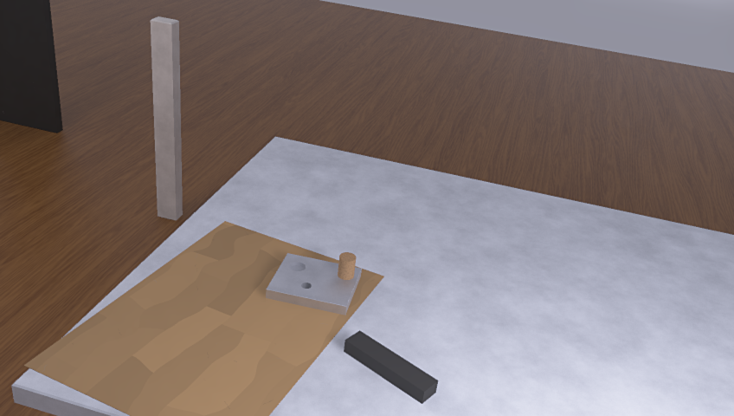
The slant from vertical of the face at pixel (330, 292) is 90°.
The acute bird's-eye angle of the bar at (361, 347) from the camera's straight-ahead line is 53°.
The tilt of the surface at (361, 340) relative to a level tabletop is 0°.
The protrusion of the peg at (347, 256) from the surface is 0.031 metres.
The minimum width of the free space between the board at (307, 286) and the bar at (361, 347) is 0.056 metres.
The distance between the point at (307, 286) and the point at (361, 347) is 0.152 metres.
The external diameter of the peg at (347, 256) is 0.024 metres.
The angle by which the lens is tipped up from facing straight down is 61°.
